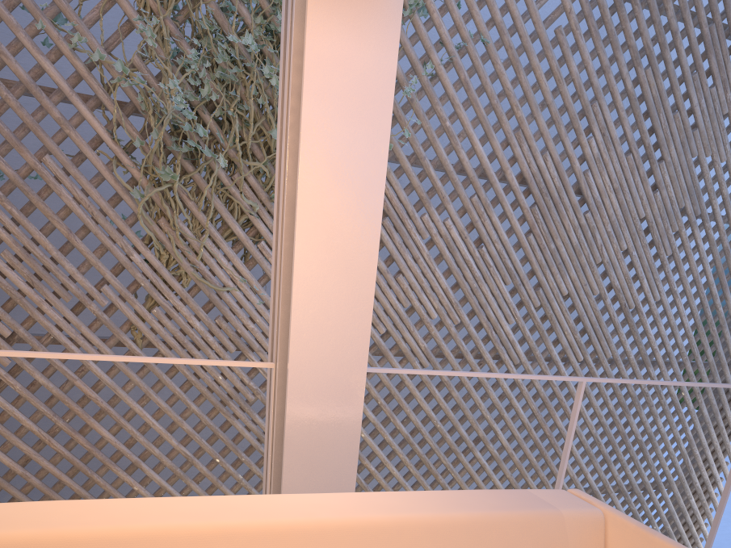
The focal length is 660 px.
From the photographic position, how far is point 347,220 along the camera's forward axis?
124 cm

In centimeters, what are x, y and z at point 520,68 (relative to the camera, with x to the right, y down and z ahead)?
(64, -77, 328)

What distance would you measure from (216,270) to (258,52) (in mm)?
727

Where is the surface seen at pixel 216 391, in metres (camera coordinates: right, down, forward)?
(-0.61, 0.45, 2.75)

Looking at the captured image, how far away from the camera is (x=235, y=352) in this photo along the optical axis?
4.18 m

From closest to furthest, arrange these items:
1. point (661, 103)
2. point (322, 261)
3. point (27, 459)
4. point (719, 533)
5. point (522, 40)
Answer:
1. point (322, 261)
2. point (27, 459)
3. point (522, 40)
4. point (661, 103)
5. point (719, 533)

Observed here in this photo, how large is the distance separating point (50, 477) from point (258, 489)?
5.51 ft

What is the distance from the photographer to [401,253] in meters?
3.10

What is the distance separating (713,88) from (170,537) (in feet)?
12.3

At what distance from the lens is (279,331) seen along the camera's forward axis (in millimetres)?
1284

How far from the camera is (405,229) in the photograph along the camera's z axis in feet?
10.2

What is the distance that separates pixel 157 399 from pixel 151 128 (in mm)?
928

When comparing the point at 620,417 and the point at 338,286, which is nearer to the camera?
the point at 338,286

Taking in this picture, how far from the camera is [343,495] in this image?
97cm

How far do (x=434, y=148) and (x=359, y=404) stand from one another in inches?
79.9

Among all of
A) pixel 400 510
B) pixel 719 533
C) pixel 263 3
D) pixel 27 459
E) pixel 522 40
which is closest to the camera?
pixel 400 510

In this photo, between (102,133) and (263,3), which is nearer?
(102,133)

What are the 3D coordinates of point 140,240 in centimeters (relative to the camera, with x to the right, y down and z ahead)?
(-80, -11, 262)

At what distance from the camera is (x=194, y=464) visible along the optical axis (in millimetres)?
2715

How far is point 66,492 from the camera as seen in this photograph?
12.6 ft

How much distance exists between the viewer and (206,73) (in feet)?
8.76

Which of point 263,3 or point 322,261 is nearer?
point 322,261

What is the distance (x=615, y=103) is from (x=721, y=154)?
2.52 ft
